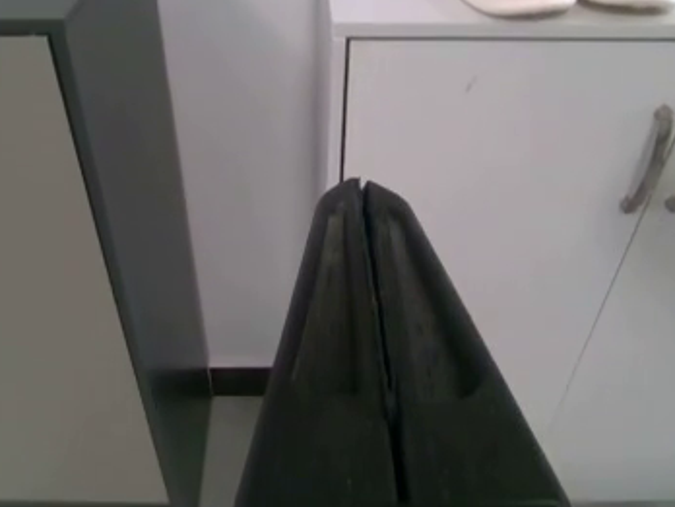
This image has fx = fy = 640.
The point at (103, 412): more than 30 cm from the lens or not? Yes.
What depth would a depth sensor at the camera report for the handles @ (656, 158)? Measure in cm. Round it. Close to 50 cm.
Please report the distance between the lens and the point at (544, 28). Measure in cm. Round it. About 44 cm from the camera.
